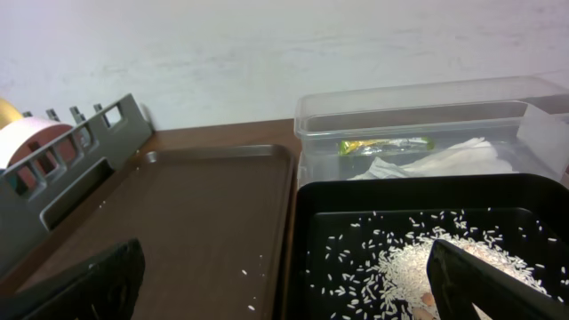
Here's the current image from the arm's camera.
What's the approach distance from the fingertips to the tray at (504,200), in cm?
20.5 cm

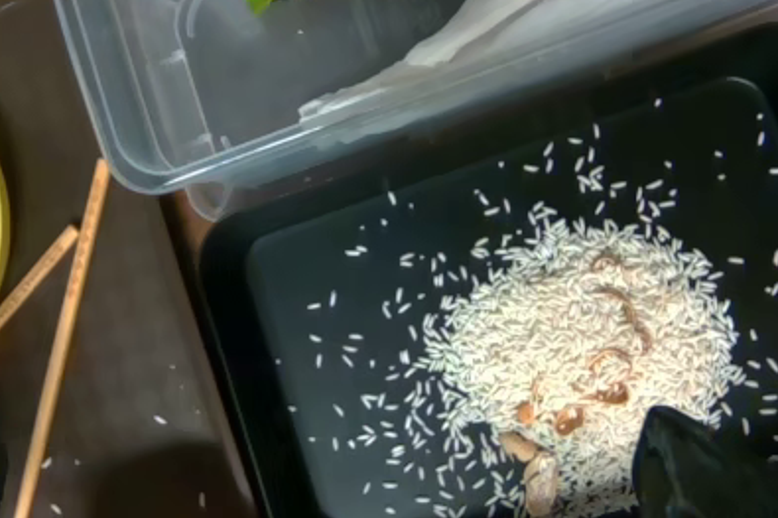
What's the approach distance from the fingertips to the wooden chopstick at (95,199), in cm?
23.5 cm

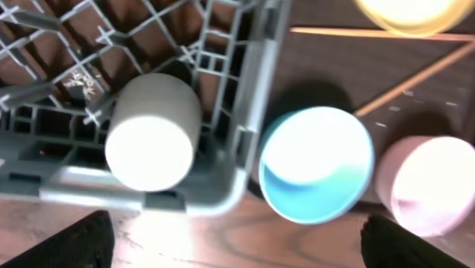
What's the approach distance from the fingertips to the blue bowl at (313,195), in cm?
19.8 cm

